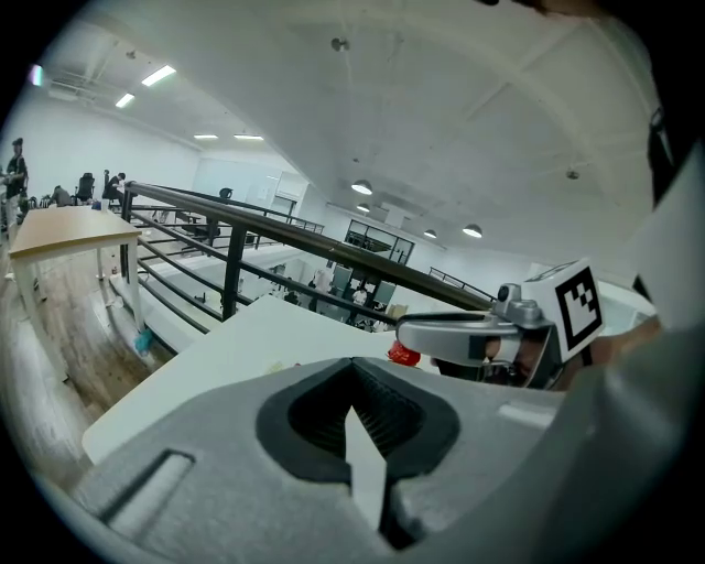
How far is the spot at pixel [418, 329] to the spot at pixel [308, 246] in m?
0.6 m
By how much does the camera's distance to the spot at pixel [420, 182] exceed its distance to the spot at pixel [492, 195]?
A) 1.0 m
B) 1.8 m
A)
How far away does the spot at pixel [308, 246] sit from the point where this was shot?
A) 0.2 m
B) 0.6 m
C) 0.1 m
D) 0.3 m
B)
From the camera's viewpoint, is the spot at pixel [418, 329] closer in than the spot at pixel [453, 181]?
A) Yes
B) No
A)
Is the spot at pixel [247, 349] or is the spot at pixel [409, 138] the farther one from the camera?
A) the spot at pixel [409, 138]
B) the spot at pixel [247, 349]
A)
Can you estimate how far the spot at pixel [453, 181] is from the spot at pixel [409, 138]?
A) 3.1 m
B) 0.9 m
C) 1.7 m
C)
How far do you reckon the spot at pixel [247, 349] is from the spot at pixel [492, 195]?
A) 11.0 m
B) 5.5 m
B)
